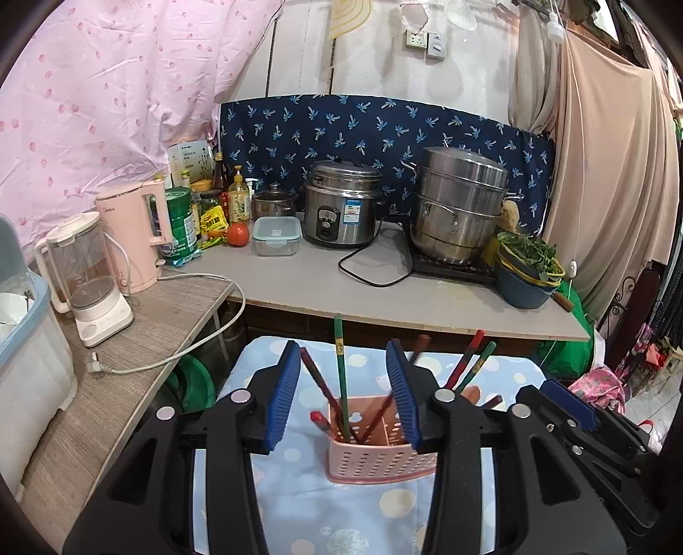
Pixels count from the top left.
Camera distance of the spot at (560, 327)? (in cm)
57.7

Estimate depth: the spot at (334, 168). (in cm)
73.4

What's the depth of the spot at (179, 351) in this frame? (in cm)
38.2

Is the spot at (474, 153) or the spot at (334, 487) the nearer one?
spot at (334, 487)

